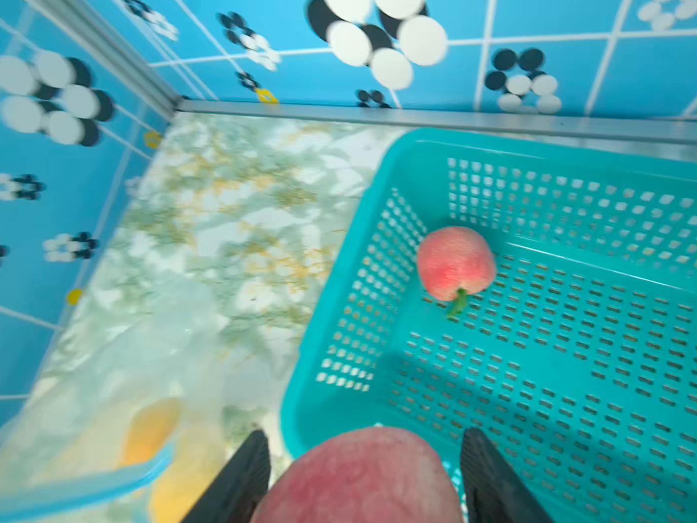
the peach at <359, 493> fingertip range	3.3 centimetres
